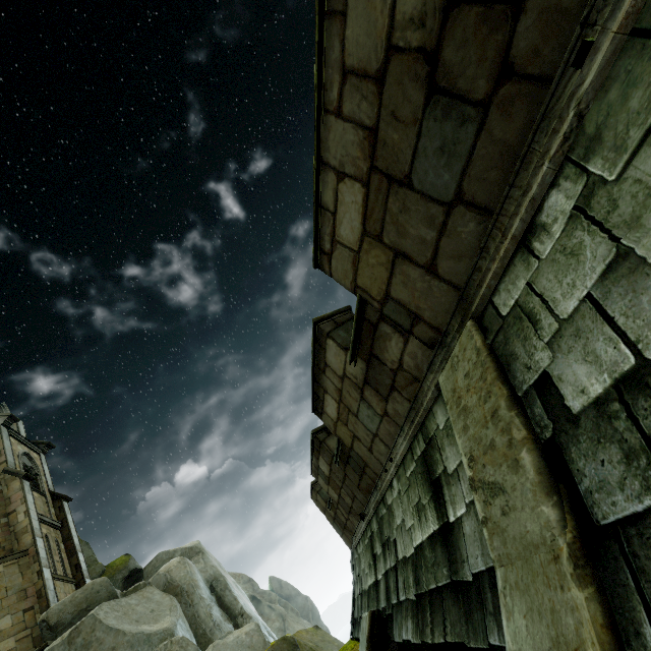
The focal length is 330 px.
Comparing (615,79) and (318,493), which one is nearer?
(615,79)

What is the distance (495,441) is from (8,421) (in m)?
29.1

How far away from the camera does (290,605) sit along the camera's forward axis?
61.0 m

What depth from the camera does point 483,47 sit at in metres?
1.75

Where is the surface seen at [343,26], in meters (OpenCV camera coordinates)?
(0.13, -2.12, 2.31)

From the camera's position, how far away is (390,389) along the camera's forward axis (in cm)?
405

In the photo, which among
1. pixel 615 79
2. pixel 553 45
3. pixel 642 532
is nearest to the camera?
pixel 642 532

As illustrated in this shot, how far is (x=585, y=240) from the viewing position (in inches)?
56.2

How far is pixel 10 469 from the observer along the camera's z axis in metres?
18.5

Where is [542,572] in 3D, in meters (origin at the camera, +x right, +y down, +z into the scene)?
(1.03, 1.17, 1.54)

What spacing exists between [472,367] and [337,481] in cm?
636

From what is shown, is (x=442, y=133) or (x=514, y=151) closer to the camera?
(x=514, y=151)

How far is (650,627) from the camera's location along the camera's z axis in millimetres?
1081

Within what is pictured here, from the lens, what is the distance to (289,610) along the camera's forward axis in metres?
59.9

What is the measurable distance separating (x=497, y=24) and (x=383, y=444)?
459 cm

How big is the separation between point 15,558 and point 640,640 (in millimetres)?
23702

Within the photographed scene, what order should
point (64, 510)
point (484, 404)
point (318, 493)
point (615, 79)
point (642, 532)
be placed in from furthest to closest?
point (64, 510), point (318, 493), point (484, 404), point (615, 79), point (642, 532)

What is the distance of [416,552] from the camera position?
3676 mm

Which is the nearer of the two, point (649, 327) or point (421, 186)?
point (649, 327)

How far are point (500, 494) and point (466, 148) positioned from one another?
2.13 m

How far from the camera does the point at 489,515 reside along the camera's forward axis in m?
2.03

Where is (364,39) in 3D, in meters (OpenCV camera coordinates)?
(0.27, -1.96, 2.23)

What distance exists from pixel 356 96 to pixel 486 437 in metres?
2.63
